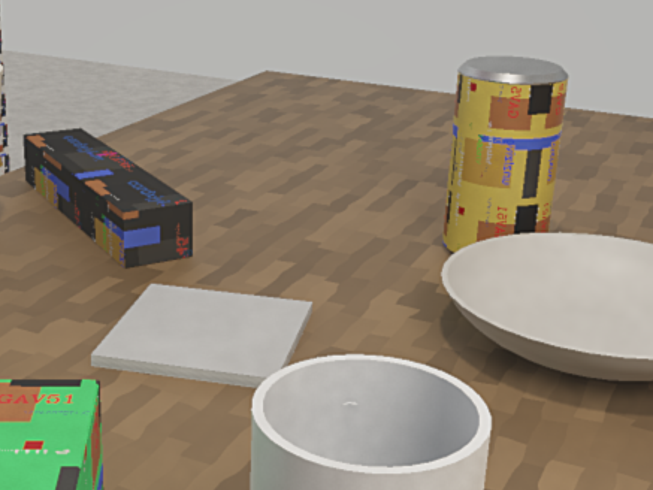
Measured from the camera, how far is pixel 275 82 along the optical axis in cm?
116.8

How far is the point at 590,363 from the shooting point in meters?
0.51

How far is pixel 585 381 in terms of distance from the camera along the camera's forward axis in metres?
0.55

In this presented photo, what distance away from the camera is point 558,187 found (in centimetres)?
85.3

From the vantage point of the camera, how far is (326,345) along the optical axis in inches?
22.53

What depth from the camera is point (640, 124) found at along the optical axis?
3.453 feet

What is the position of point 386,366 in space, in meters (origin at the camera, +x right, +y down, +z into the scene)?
(0.018, 0.038, 0.338)

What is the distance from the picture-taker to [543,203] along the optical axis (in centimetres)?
68.0

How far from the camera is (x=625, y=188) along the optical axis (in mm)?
857

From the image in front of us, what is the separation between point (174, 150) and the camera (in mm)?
909
